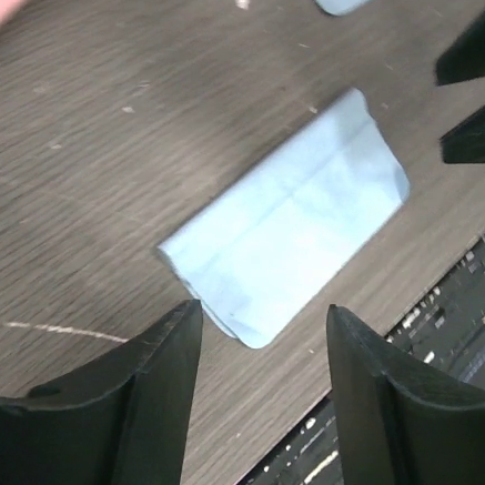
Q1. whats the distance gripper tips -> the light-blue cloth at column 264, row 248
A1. 2.8 inches

